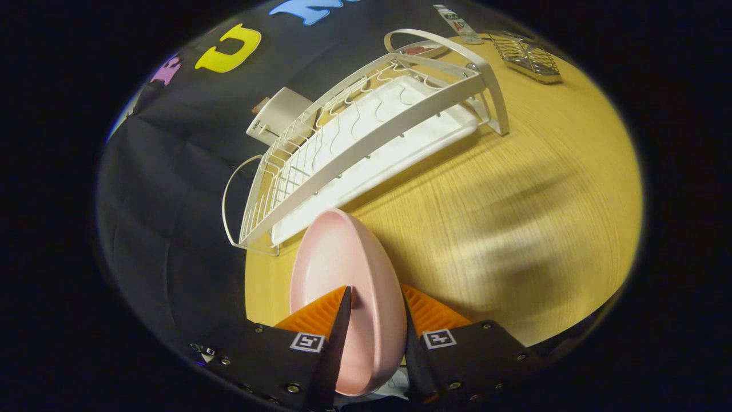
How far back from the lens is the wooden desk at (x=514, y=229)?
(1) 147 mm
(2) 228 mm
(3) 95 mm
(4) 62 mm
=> 3
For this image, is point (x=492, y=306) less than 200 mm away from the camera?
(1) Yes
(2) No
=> 1
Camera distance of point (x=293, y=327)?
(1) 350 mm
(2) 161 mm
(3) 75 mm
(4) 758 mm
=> 3
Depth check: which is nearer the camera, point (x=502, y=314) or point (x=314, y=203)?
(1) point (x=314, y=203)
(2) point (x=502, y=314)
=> 2
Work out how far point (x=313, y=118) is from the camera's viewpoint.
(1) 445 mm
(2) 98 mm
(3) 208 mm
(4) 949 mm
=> 1
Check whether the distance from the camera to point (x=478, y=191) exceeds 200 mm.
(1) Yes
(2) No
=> 2
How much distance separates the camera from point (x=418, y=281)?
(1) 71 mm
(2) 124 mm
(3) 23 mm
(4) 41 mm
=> 2
